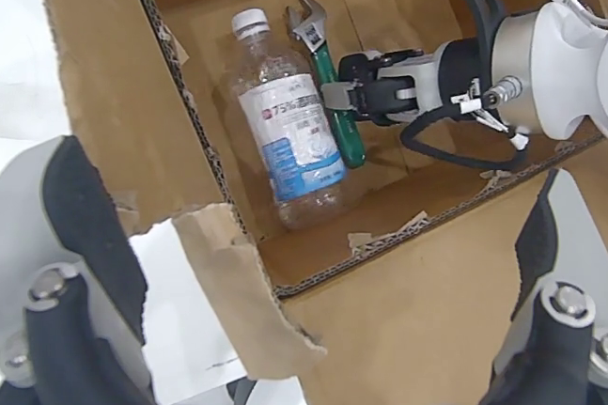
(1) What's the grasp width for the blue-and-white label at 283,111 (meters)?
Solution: ~0.059m
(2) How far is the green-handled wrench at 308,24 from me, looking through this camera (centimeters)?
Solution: ~39.6cm
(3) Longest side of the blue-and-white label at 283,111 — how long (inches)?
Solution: ~3.6in
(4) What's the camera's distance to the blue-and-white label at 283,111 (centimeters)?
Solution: ~34.8cm
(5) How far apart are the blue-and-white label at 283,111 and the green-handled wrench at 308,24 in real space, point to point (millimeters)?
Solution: ~95mm
